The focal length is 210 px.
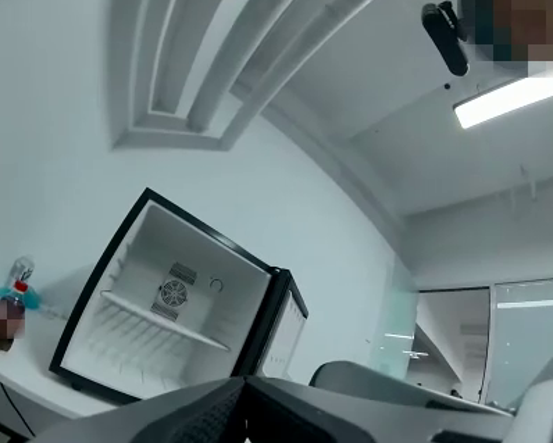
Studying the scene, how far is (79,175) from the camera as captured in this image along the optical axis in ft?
2.394

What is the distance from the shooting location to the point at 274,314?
50.4cm

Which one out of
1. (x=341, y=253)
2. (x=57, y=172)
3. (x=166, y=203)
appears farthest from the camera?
(x=341, y=253)

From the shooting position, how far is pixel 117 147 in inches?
35.22

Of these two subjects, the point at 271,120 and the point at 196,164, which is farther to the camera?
the point at 271,120

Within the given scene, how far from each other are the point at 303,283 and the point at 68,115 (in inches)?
56.78

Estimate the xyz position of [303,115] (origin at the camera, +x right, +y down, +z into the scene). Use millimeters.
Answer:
(273, -1010, 2001)

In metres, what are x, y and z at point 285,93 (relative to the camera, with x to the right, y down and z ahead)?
(0.108, -1.167, 1.864)

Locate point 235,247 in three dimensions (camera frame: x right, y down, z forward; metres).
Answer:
(-0.105, 0.067, 0.533)

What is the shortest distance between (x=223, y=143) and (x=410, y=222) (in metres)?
2.628

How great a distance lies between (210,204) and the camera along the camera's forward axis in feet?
3.615

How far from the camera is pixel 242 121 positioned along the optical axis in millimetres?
1118

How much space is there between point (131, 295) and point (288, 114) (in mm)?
1916

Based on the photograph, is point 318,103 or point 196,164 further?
point 318,103

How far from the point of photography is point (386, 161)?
2.146 metres

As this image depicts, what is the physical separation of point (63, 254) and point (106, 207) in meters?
0.282

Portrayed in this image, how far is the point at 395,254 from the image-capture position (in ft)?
7.576

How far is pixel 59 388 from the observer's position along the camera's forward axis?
19.0 cm

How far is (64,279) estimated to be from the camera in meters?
0.556

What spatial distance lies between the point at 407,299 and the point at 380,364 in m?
0.938

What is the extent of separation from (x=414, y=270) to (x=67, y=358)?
3.058m

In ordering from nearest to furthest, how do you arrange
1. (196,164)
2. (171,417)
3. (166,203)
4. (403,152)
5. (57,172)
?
1. (171,417)
2. (166,203)
3. (57,172)
4. (196,164)
5. (403,152)

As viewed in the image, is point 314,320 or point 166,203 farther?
point 314,320
